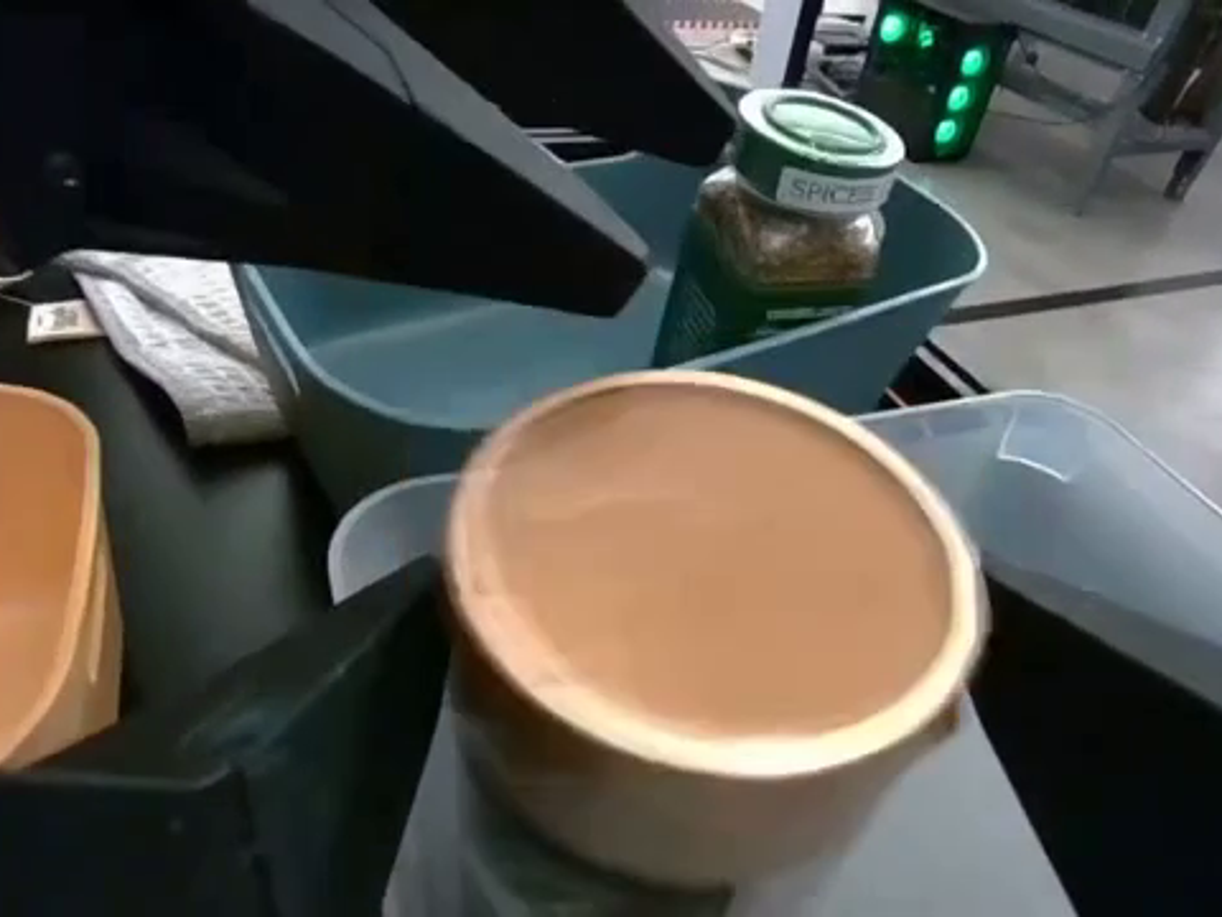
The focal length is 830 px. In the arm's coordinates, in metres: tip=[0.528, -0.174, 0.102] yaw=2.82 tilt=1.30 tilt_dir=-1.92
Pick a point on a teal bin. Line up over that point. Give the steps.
Teal bin: at (561, 345)
Going straight down, the gripper lands at: (695, 600)
Error right in the image ≈ -0.023 m
Error up in the image ≈ 0.200 m
Image right, in the arm's axes = (cos(yaw), sin(yaw)) = (cos(2.82), sin(2.82)) = (-0.949, 0.316)
Image up, in the arm's axes = (-sin(yaw), cos(yaw)) = (-0.316, -0.949)
Move = error right · image right + error up · image up = -0.023 · (-0.949, 0.316) + 0.200 · (-0.316, -0.949) = (-0.041, -0.197) m
New position = tip + move = (0.528, -0.174) + (-0.041, -0.197) = (0.487, -0.371) m
Length of the move = √((-0.041)² + (-0.197)²) = 0.201 m
Already lined up (within 0.02 m)? 0.201 ≥ 0.02, so no
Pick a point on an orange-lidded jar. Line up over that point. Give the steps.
Orange-lidded jar: at (709, 625)
Going straight down, the gripper lands at: (695, 600)
Error right in the image ≈ -0.003 m
Error up in the image ≈ -0.018 m
Image right, in the arm's axes = (cos(yaw), sin(yaw)) = (cos(2.82), sin(2.82)) = (-0.949, 0.316)
Image up, in the arm's axes = (-sin(yaw), cos(yaw)) = (-0.316, -0.949)
Move = error right · image right + error up · image up = -0.003 · (-0.949, 0.316) + (-0.018) · (-0.316, -0.949) = (0.009, 0.016) m
New position = tip + move = (0.528, -0.174) + (0.009, 0.016) = (0.537, -0.158) m
Length of the move = √(0.009² + 0.016²) = 0.018 m
Already lined up (within 0.02 m)? 0.018 < 0.02, so yes
